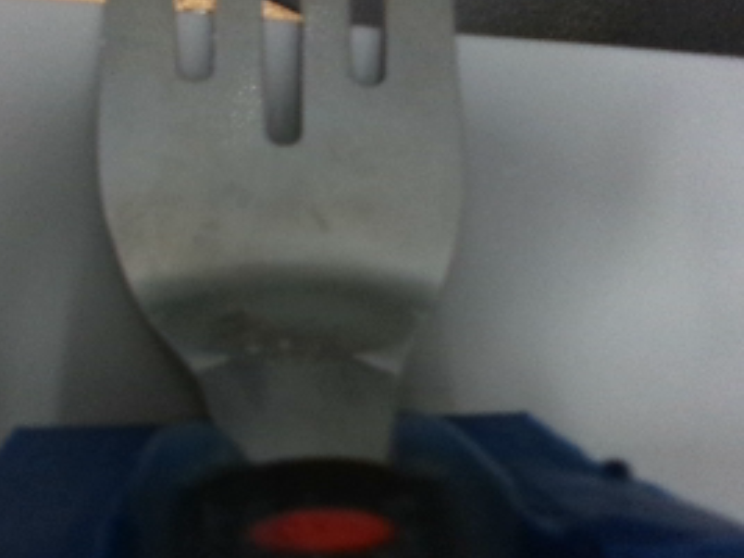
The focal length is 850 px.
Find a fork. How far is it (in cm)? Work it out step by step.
Position in the image: (287, 265)
Opposite edges: (106, 209), (459, 209)
Size in pixels = 459 − 106 = 353 px
Actual size ≈ 4.0 cm
Depth = focal length × actual size / size in pixels = 850 × 4.0 / 353 = 9.6 cm
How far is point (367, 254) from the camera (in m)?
0.10
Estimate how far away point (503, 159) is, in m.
0.10
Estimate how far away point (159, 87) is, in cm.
9.8
